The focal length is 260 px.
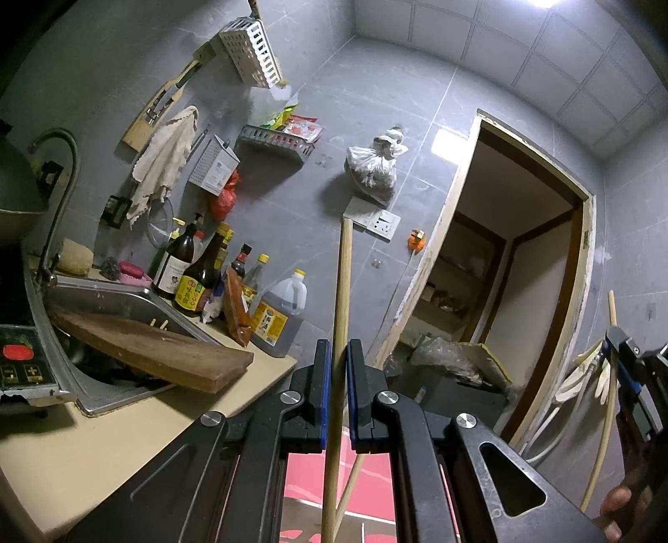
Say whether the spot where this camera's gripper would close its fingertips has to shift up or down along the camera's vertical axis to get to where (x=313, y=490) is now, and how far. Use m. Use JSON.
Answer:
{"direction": "down", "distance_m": 0.211}

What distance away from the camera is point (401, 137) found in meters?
0.770

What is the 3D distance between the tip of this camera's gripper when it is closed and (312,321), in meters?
0.665

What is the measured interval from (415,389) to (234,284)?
3.557ft

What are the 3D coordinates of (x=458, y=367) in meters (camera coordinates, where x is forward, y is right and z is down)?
(1.187, 0.645, 0.448)

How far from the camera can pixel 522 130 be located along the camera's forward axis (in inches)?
31.43

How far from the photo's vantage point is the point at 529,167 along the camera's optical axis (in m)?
0.891

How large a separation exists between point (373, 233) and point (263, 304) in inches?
15.95

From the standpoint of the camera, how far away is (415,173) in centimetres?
81.2

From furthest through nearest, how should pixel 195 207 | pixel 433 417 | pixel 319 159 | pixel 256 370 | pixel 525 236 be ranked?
pixel 525 236 → pixel 319 159 → pixel 195 207 → pixel 256 370 → pixel 433 417

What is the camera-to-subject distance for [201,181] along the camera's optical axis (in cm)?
65.2

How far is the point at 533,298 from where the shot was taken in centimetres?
128.4

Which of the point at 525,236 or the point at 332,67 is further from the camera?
the point at 525,236

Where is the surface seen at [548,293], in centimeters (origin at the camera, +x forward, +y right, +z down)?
(112.2, 125.6, 6.9)

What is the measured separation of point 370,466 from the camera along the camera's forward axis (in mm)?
326

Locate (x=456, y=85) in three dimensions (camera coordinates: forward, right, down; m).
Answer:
(0.847, 0.571, -0.930)

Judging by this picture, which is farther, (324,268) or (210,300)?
(324,268)

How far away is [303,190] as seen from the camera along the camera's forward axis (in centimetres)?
83.5

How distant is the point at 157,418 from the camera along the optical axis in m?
0.220

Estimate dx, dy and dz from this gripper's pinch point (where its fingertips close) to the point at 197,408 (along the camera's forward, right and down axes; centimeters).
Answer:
(16.2, -19.5, 14.3)

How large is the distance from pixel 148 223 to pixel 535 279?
202.6 centimetres

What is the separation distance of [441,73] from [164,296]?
1484 millimetres

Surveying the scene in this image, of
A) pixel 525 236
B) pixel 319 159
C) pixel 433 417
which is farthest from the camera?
pixel 525 236

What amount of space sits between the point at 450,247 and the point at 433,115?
143.5 centimetres

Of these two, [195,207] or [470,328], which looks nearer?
[195,207]

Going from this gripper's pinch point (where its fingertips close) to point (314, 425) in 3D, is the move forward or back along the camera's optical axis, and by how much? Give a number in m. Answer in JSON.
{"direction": "back", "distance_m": 0.061}

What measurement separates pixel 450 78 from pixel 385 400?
4.578 feet
